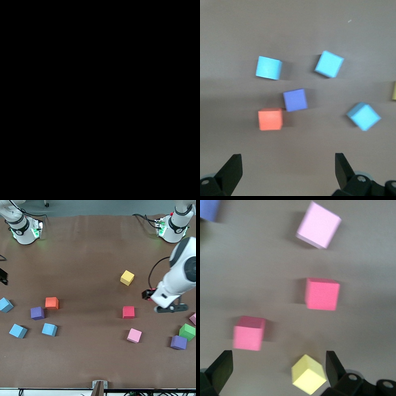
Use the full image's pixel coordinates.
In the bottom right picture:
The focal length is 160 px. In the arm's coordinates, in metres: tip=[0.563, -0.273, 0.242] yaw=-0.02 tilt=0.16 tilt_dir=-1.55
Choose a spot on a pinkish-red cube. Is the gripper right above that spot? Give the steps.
Pinkish-red cube: at (249, 332)
Where the gripper would land: (284, 300)
Error right in the picture: about -0.081 m
Error up in the picture: about -0.060 m
Picture right, in the arm's axes = (cos(yaw), sin(yaw)) = (cos(-0.02), sin(-0.02)) = (1.000, -0.020)
Picture up, in the arm's axes = (-sin(yaw), cos(yaw)) = (0.020, 1.000)
Move = error right * picture right + error up * picture up = -0.081 * (1.000, -0.020) + (-0.060) * (0.020, 1.000) = (-0.082, -0.058) m
New position = tip + move = (0.563, -0.273) + (-0.082, -0.058) = (0.481, -0.331) m
Length of the move = sqrt((-0.082)^2 + (-0.058)^2) = 0.100 m
Lined up (within 0.02 m)? 0.100 >= 0.02, so no
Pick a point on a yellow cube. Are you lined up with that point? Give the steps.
Yellow cube: at (309, 374)
Where the gripper would land: (284, 300)
Error right in the picture: about 0.059 m
Error up in the picture: about -0.179 m
Picture right, in the arm's axes = (cos(yaw), sin(yaw)) = (cos(-0.02), sin(-0.02)) = (1.000, -0.020)
Picture up, in the arm's axes = (-sin(yaw), cos(yaw)) = (0.020, 1.000)
Move = error right * picture right + error up * picture up = 0.059 * (1.000, -0.020) + (-0.179) * (0.020, 1.000) = (0.055, -0.180) m
New position = tip + move = (0.563, -0.273) + (0.055, -0.180) = (0.618, -0.453) m
Length of the move = sqrt(0.055^2 + (-0.180)^2) = 0.188 m
Lined up (within 0.02 m)? 0.188 >= 0.02, so no
